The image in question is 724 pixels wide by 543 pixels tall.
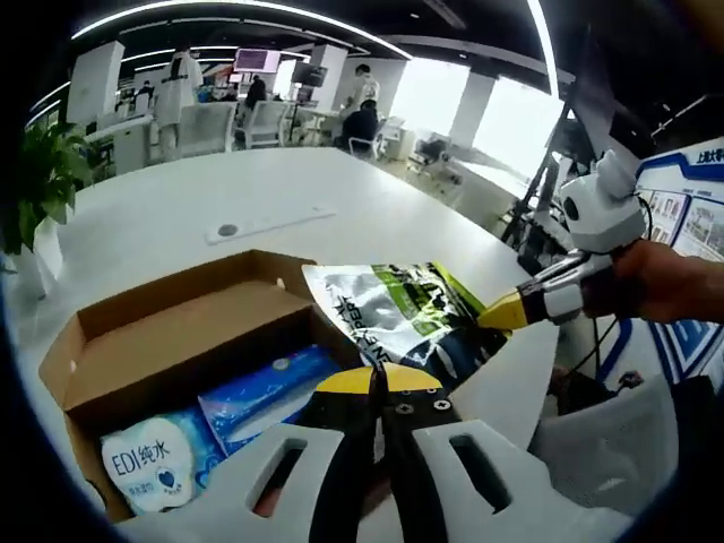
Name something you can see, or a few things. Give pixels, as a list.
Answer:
- open cardboard shoe box [170, 339]

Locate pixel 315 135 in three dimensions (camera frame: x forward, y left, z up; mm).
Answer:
(3917, 1058, 2351)

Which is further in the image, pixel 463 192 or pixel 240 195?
pixel 463 192

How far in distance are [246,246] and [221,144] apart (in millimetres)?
1796

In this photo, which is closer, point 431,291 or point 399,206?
point 431,291

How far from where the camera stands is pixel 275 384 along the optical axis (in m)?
0.167

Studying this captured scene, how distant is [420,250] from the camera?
50.8cm

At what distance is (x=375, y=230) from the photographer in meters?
0.527

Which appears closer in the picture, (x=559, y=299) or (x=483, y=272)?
(x=559, y=299)

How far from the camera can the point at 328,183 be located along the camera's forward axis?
0.683 metres

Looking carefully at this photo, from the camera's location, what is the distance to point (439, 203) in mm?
808

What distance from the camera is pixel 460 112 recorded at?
4.097 meters

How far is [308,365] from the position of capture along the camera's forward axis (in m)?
0.189

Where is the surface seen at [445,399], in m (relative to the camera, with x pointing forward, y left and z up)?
(0.076, -0.027, -0.051)

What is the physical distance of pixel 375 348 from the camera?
0.127m

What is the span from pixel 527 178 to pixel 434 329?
483.3 centimetres

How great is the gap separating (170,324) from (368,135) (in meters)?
3.126

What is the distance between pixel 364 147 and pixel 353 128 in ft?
0.994
